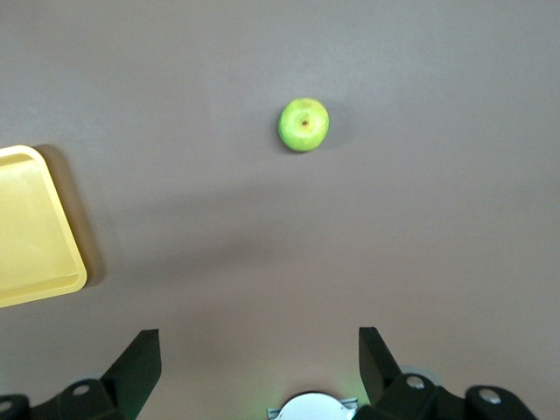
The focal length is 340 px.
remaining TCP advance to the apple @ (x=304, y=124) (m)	0.353
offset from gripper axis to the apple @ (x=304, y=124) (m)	0.046 to the right / 0.147 up
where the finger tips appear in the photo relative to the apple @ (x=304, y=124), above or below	below
